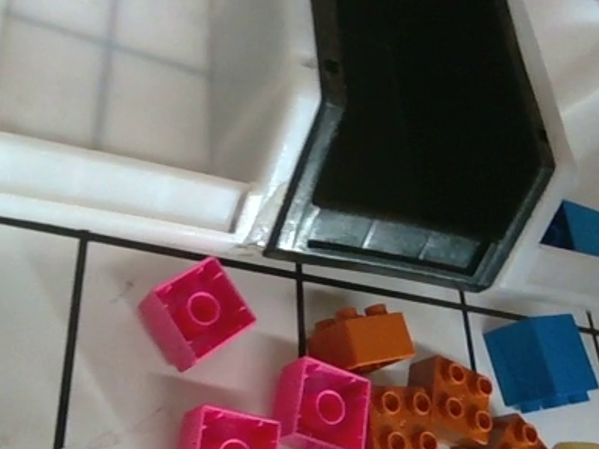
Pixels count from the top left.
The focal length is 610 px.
**Does the pink brick at (192, 313) surpass 0.02 m in width? Return a boolean.**
true

**For the pink brick at (192, 313) and the blue brick at (538, 356), whose distance to the camera is larger?**
blue brick

